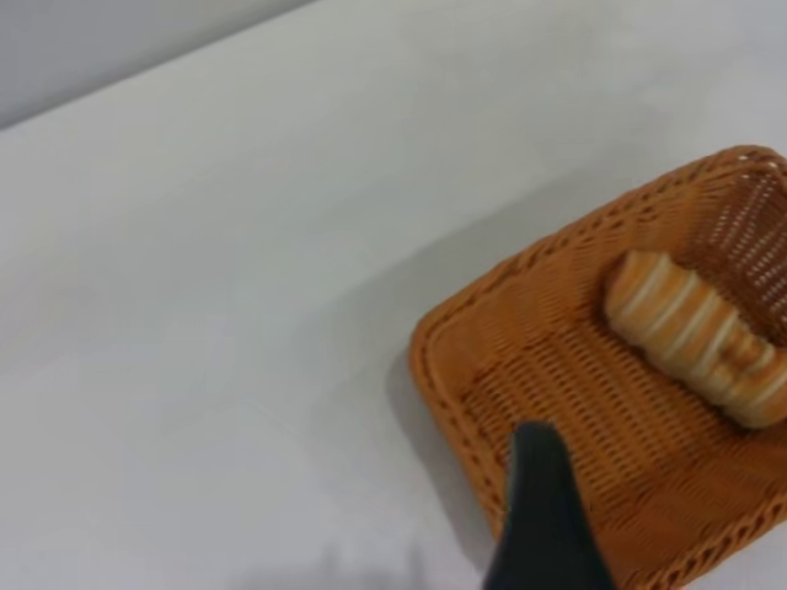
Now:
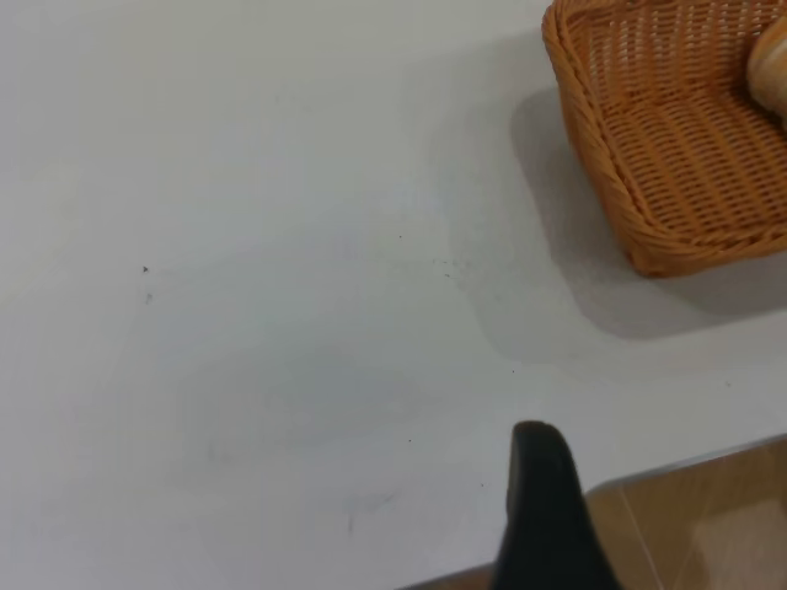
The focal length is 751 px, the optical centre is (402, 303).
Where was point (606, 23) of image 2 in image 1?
[468, 320]
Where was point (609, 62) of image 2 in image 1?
[475, 339]
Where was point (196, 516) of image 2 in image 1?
out of view
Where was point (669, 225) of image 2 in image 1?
hidden
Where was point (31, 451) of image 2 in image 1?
out of view
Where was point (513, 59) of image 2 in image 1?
[376, 308]
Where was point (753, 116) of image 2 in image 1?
[615, 345]
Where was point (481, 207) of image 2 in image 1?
[375, 502]
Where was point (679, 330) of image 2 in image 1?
out of view
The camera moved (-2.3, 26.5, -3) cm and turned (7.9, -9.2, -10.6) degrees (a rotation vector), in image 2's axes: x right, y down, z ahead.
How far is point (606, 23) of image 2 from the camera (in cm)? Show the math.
Match in image 1: (468, 320)
Lens distortion: small
Corrected for the turn = (468, 320) rotated by (-7.9, 9.2, 10.6) degrees = (579, 450)
Shift in y = 450 - 23 = 427 px
Pixels from centre = 450 - 303 = 147 px
Depth = (focal length · move down - pixels from centre · move ahead) / shift = (751 · 26.5 - 147 · (-3)) / 427 = (19901.5 - (-441)) / 427 = 20342.5 / 427 = 47.6 cm
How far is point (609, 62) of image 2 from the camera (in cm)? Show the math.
Match in image 1: (475, 339)
Lens distortion: small
Corrected for the turn = (475, 339) rotated by (-7.9, 9.2, 10.6) degrees = (583, 471)
Shift in y = 471 - 62 = 409 px
Pixels from centre = 471 - 303 = 168 px
Depth = (focal length · move down - pixels from centre · move ahead) / shift = (751 · 26.5 - 168 · (-3)) / 409 = (19901.5 - (-504)) / 409 = 20405.5 / 409 = 49.9 cm
